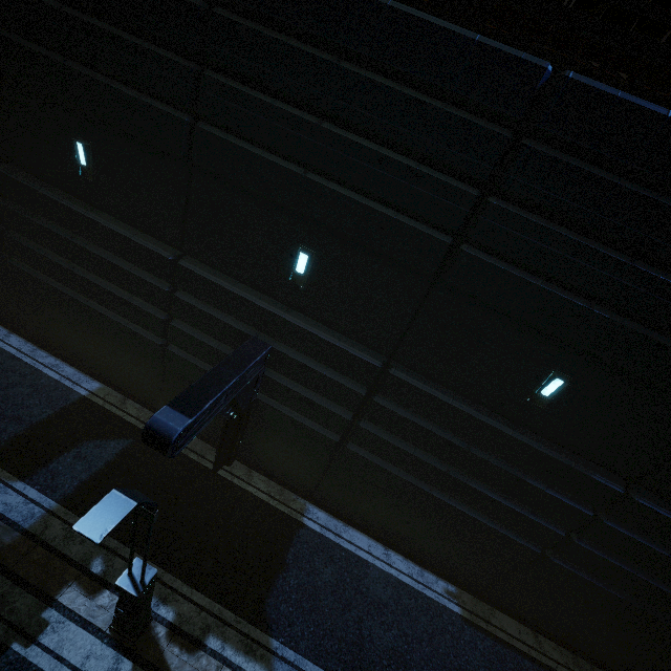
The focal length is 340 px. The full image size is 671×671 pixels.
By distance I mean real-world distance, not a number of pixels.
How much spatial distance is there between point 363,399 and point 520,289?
172 inches

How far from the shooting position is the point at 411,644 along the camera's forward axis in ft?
28.8

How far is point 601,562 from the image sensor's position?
27.4 ft

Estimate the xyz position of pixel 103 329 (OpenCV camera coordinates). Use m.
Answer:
(-7.26, -0.18, 10.48)

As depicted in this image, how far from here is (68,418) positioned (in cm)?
1032

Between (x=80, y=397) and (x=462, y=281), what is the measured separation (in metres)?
12.2

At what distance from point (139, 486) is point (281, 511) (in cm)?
412

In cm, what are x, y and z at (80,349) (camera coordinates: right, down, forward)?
(-883, 49, 1160)

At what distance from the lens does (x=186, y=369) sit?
1008 cm

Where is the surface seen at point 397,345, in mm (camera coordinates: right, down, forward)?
(1505, 240, 8094)

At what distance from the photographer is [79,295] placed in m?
10.3

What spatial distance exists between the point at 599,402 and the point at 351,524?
787cm

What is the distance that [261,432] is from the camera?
10.5 meters

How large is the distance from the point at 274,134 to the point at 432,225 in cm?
359

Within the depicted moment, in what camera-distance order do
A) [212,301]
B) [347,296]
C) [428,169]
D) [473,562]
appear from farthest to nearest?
[473,562] > [212,301] > [347,296] > [428,169]

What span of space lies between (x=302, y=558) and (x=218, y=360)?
20.0 ft

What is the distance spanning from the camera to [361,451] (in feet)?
30.7

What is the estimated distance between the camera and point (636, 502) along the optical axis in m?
7.41

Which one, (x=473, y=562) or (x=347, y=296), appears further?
(x=473, y=562)

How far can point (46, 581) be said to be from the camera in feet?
23.9

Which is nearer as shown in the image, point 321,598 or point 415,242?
point 415,242

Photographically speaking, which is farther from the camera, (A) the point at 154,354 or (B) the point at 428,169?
(A) the point at 154,354

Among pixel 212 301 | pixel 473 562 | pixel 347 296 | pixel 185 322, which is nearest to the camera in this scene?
pixel 347 296
